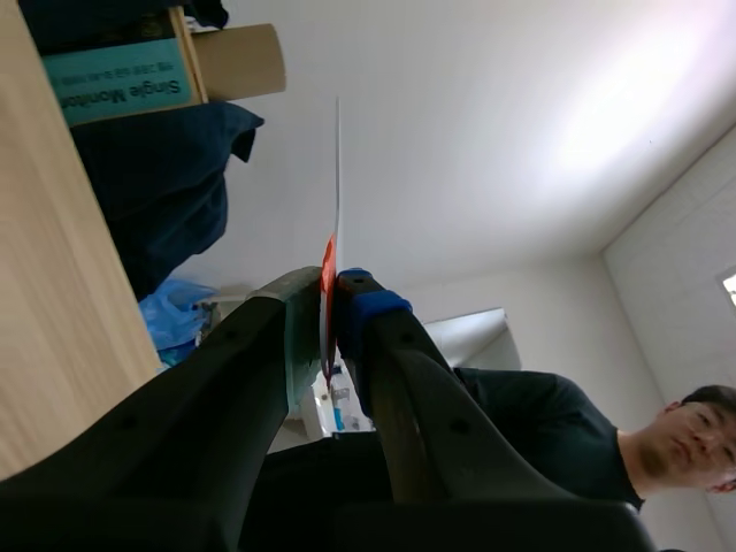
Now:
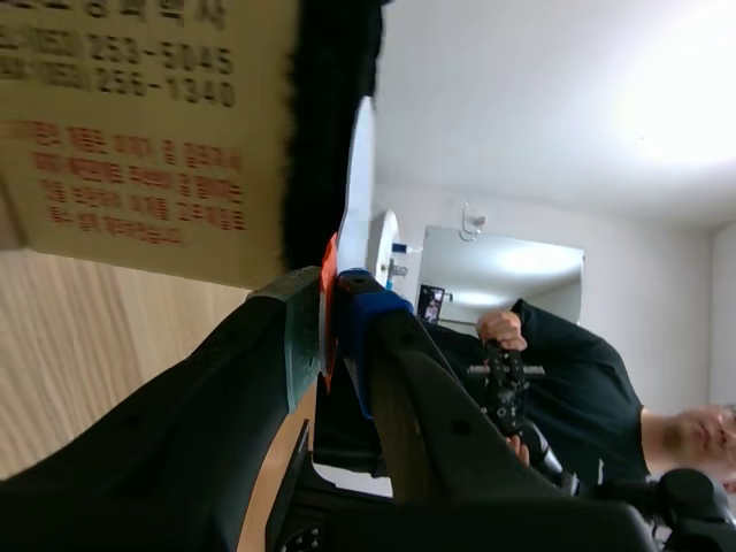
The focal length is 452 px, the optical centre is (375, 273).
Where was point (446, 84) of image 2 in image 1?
[319, 219]
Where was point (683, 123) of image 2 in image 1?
[533, 185]
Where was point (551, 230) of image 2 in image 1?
[467, 298]
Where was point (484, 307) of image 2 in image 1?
hidden
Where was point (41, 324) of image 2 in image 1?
out of view
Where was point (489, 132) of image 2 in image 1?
[375, 241]
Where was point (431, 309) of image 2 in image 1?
hidden
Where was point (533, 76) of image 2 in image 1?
[392, 191]
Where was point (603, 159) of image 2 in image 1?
[483, 229]
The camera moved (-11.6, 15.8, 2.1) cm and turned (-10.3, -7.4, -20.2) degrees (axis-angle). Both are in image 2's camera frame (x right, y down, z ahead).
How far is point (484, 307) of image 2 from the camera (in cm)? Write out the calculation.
In image 1: hidden, so can't triangulate
Depth ≈ 263.6 cm
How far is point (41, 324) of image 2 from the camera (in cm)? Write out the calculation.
In image 1: out of view, so can't triangulate
Depth ≈ 18.4 cm
